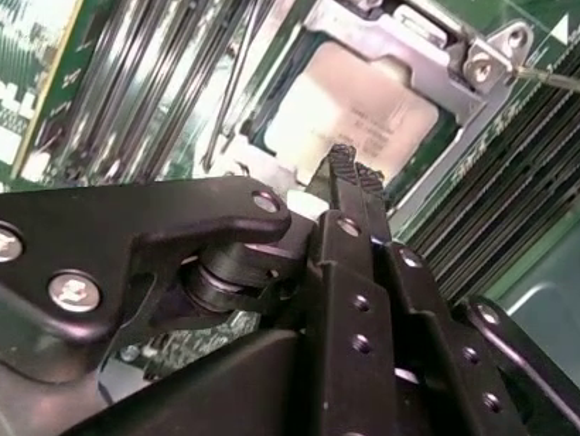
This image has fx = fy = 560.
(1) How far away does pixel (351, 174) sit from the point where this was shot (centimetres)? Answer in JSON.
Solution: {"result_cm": 14.9}
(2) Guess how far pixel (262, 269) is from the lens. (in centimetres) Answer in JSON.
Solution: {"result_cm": 10.9}
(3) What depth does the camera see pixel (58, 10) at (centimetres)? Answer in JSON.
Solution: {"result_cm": 16.5}
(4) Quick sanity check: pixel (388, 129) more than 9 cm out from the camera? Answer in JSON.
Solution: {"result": true}
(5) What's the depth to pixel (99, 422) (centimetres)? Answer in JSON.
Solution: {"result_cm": 6.1}
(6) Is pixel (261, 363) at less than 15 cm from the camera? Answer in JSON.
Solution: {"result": true}
